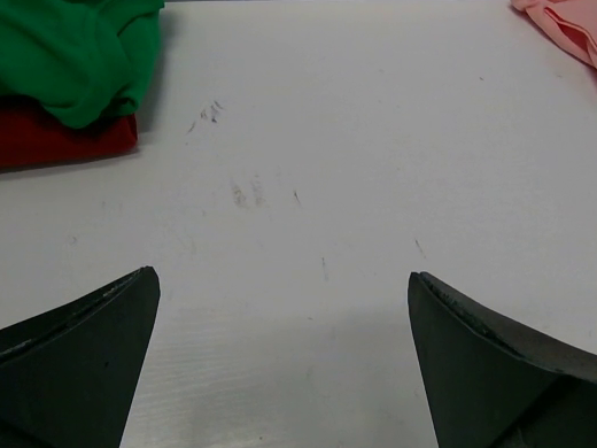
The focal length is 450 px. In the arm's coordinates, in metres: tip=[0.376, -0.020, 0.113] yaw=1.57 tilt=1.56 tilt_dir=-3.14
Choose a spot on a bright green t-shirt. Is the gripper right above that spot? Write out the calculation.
Bright green t-shirt: at (54, 25)
Going straight down, the gripper lands at: (274, 386)
Offset right in the image ≈ -0.154 m
Offset up in the image ≈ 0.199 m
Image right, in the arm's axes = (cos(yaw), sin(yaw)) = (cos(1.57), sin(1.57)) = (0.001, 1.000)
Image up, in the arm's axes = (-sin(yaw), cos(yaw)) = (-1.000, 0.001)
Move = offset right × image right + offset up × image up = -0.154 × (0.001, 1.000) + 0.199 × (-1.000, 0.001) = (-0.199, -0.154) m
New position = tip + move = (0.376, -0.020) + (-0.199, -0.154) = (0.177, -0.174) m
Length of the move = √((-0.199)² + (-0.154)²) = 0.252 m
Lined up (within 0.02 m)? 0.252 ≥ 0.02, so no
